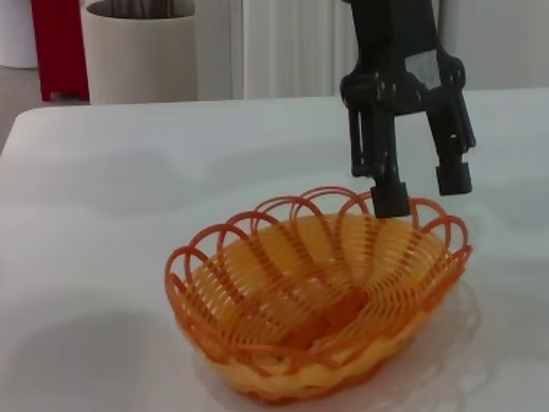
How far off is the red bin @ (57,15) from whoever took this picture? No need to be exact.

2.6 meters

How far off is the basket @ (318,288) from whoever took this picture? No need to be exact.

0.5 meters

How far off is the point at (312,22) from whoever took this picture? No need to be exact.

1.6 meters

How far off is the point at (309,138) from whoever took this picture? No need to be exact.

0.7 meters

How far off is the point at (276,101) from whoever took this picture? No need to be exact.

0.8 meters

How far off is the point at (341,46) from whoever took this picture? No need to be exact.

1.6 meters

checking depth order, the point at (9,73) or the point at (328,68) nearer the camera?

the point at (328,68)

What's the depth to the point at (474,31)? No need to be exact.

1.5 meters

